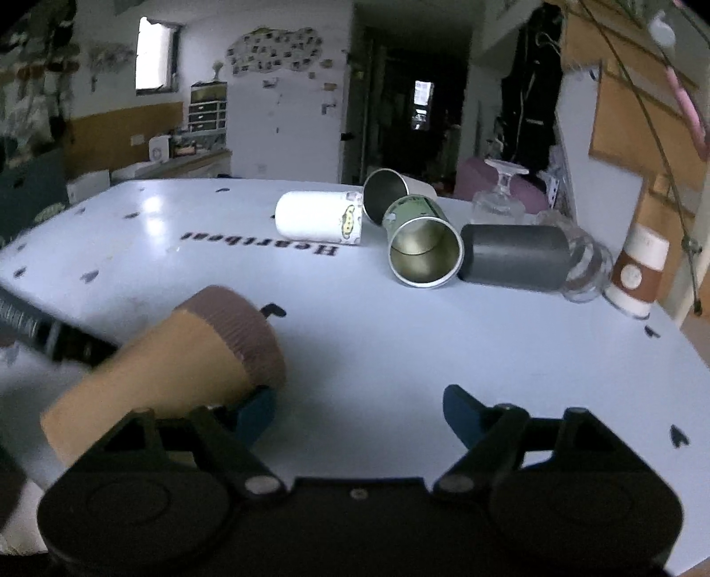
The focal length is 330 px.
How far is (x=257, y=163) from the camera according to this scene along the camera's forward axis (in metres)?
2.71

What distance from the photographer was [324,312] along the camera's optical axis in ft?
0.88

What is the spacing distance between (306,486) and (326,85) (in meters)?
2.94

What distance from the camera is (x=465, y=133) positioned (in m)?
2.37

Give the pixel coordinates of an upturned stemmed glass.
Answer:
[498,195]

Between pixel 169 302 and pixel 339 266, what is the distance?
0.565 feet

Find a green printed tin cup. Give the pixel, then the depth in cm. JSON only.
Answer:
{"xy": [421, 244], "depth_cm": 31.2}

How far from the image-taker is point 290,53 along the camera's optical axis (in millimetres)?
2142

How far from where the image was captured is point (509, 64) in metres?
1.58

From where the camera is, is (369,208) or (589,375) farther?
(369,208)

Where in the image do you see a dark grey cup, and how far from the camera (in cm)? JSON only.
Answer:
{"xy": [515, 258], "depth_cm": 30.0}

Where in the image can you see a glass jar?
(585,266)

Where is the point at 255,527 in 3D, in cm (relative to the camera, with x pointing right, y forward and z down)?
(-1.7, 4.3, 3.6)

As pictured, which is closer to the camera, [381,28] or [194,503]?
[194,503]

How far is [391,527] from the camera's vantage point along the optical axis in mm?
44

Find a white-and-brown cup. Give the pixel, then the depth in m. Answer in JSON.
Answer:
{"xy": [637, 273], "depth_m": 0.288}

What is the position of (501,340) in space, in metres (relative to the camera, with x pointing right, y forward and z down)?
(0.114, 0.255, 0.027)

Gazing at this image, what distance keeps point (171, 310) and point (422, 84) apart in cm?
436.4

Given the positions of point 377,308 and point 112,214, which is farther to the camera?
point 112,214

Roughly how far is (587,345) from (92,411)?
1.175 ft

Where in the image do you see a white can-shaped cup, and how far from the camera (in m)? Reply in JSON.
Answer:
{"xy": [317, 218], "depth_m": 0.354}

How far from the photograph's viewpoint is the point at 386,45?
317.2cm

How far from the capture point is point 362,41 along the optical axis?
243.7 cm
